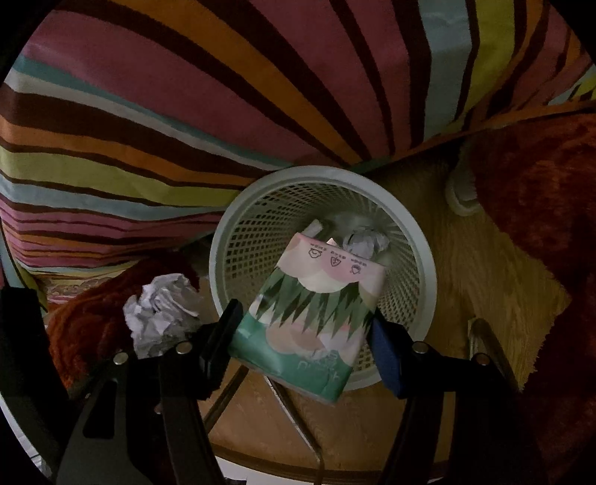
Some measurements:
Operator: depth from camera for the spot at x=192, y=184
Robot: Its depth is about 174 mm.
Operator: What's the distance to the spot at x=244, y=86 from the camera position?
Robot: It's 92 mm away.
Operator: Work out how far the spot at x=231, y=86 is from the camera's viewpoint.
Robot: The spot at x=231, y=86 sits about 89 mm away.
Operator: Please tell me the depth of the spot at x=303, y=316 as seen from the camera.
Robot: Estimated at 99 mm.
